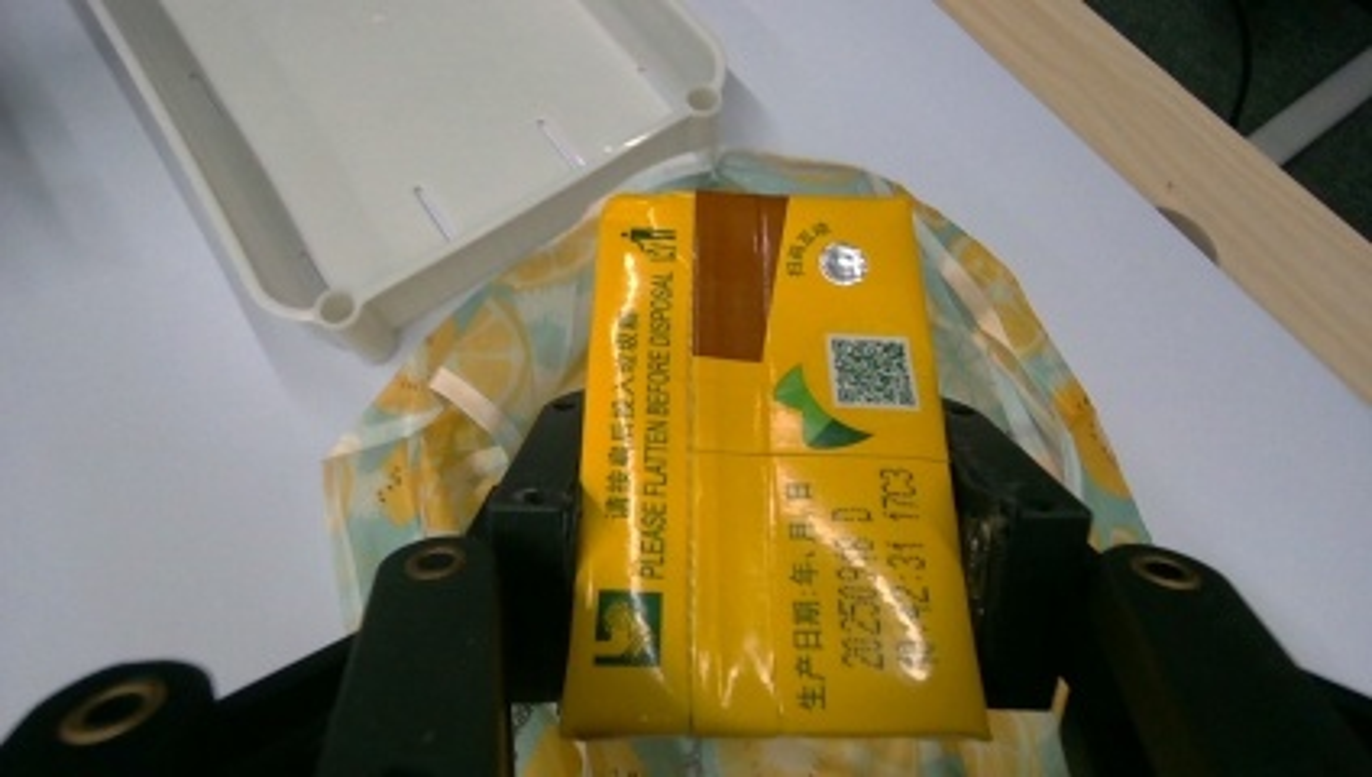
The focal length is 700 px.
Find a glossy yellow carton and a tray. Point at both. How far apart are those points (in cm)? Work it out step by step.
Glossy yellow carton: pixel (768, 616), depth ≈ 7.2 cm
Tray: pixel (396, 137), depth ≈ 31.4 cm
Difference in the image plane ≈ 19.4 cm
Depth difference = 31.4 − 7.2 = 24.2 cm
Total distance = √(difference in the image plane² + depth difference²) = √(19.4² + 24.2²) = 31.0 cm
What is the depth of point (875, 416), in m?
0.081
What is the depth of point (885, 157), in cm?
31.6
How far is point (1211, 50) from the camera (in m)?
1.240
